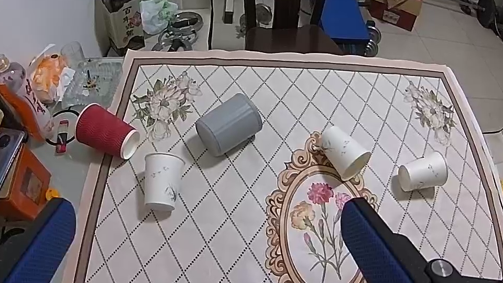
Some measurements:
Please work out how wide the red cup at 105,131 is. -> 7.5 centimetres
Could you figure out which of the desk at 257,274 and the red cup at 105,131 is farther away? -> the red cup
How long does the red cup at 105,131 measure from end to end? -> 13.0 centimetres
For my lab report, what is the width of the white cup at 161,182? -> 6.1 centimetres
width of the grey cup at 228,124? -> 11.8 centimetres
Depth reading at the white cup at 161,182? -> 51.8 centimetres
The white cup at 161,182 — real length? -> 9.7 centimetres
